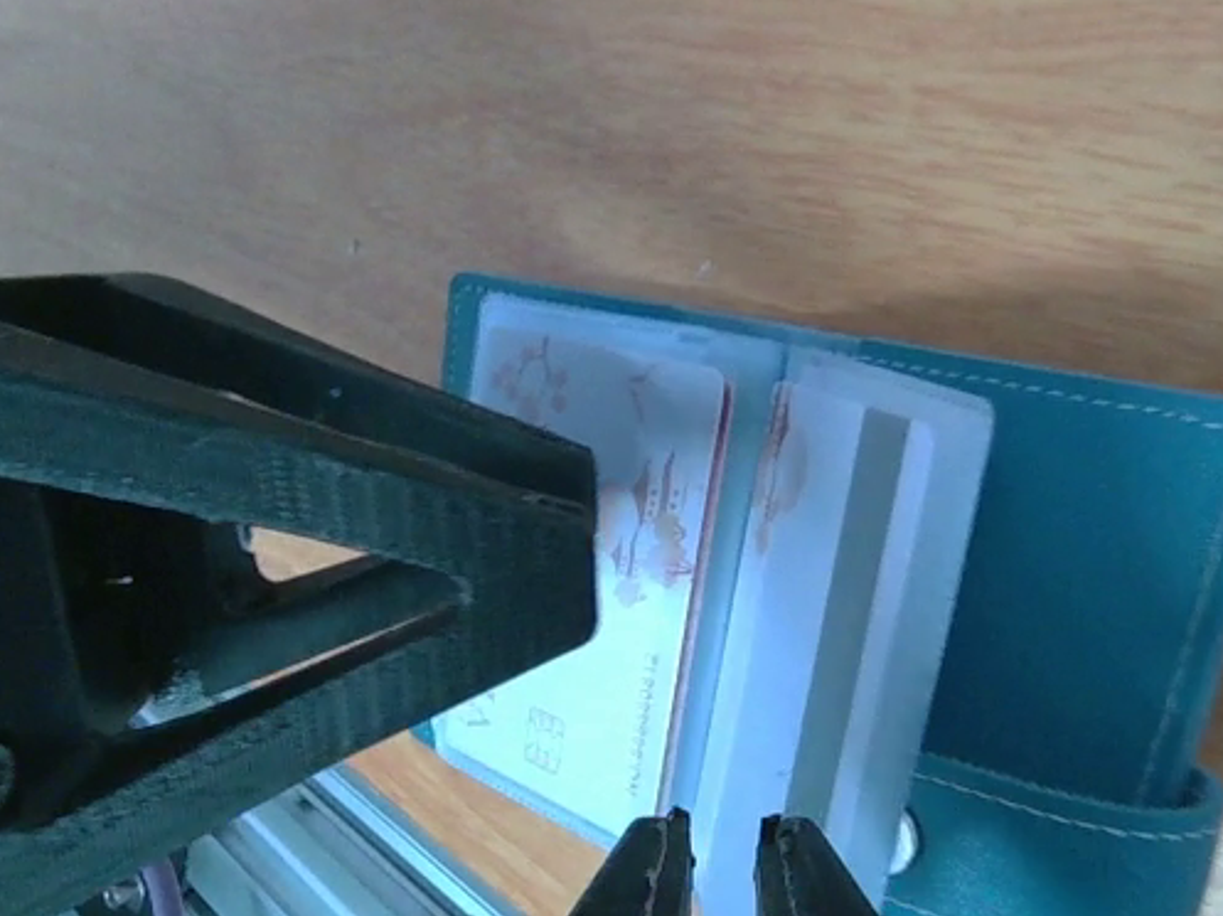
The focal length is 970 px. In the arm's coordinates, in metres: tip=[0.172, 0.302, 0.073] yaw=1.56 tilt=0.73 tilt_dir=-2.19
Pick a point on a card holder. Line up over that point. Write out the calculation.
Card holder: pixel (1064, 813)
Going straight down, the gripper lands at: (848, 798)
Gap right in the image ≈ 0.023 m
Gap up in the image ≈ 0.001 m
Image right, in the arm's axes = (cos(yaw), sin(yaw)) = (cos(1.56), sin(1.56)) = (0.011, 1.000)
Image up, in the arm's axes = (-sin(yaw), cos(yaw)) = (-1.000, 0.011)
Move = gap right × image right + gap up × image up = 0.023 × (0.011, 1.000) + 0.001 × (-1.000, 0.011) = (-0.001, 0.023) m
New position = tip + move = (0.172, 0.302) + (-0.001, 0.023) = (0.171, 0.325) m
Length of the move = √((-0.001)² + 0.023²) = 0.023 m
Lined up to begin with (within 0.02 m)? 0.023 ≥ 0.02, so no
